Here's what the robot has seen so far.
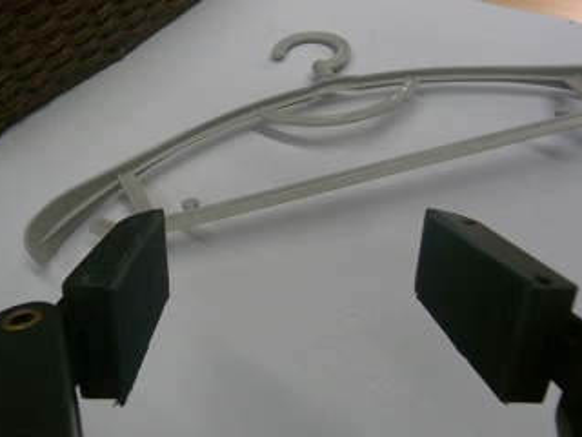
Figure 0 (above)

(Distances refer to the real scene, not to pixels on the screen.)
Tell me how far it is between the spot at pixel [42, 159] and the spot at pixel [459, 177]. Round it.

Estimated: 0.29 metres.

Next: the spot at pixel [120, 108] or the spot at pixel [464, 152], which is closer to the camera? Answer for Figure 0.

Looks like the spot at pixel [464, 152].

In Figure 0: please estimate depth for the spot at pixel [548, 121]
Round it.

Somewhere near 0.24 metres.

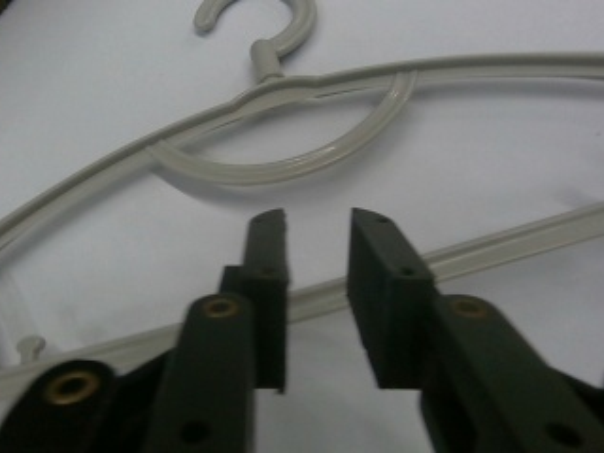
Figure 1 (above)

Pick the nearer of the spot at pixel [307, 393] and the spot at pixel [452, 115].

Closer: the spot at pixel [307, 393]

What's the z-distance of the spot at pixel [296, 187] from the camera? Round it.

Around 0.18 metres.

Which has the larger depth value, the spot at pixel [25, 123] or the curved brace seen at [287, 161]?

the spot at pixel [25, 123]

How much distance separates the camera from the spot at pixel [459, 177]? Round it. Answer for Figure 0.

Around 0.26 metres.

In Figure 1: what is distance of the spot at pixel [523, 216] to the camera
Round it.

It's about 0.17 metres away.

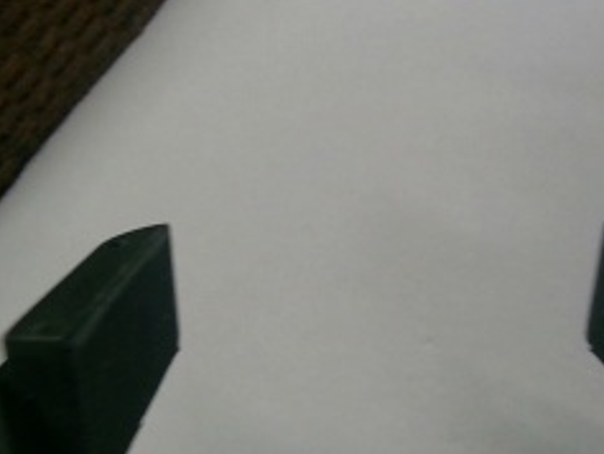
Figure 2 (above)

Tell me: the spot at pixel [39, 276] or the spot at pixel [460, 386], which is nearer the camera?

The spot at pixel [460, 386], by the look of it.

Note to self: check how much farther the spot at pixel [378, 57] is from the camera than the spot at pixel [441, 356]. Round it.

It's 0.08 metres farther away.

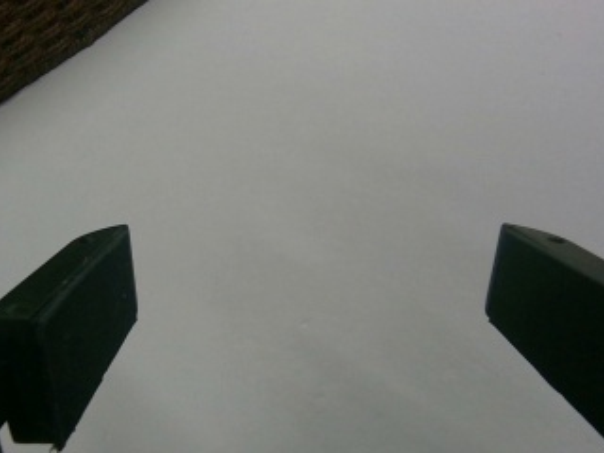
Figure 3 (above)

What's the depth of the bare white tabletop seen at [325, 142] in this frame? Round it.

Maybe 0.24 metres.

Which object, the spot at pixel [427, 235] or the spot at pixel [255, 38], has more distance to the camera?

The spot at pixel [255, 38] is further away.

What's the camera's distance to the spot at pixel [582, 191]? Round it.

About 0.21 metres.

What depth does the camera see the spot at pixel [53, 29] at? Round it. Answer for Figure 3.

Approximately 0.30 metres.

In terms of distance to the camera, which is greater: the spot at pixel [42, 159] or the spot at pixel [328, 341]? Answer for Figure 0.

Probably the spot at pixel [42, 159].

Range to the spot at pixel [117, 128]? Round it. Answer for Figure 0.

Approximately 0.29 metres.

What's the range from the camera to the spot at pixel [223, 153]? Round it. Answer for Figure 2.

Estimated at 0.27 metres.

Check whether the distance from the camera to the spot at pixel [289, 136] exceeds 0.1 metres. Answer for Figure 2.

Yes.

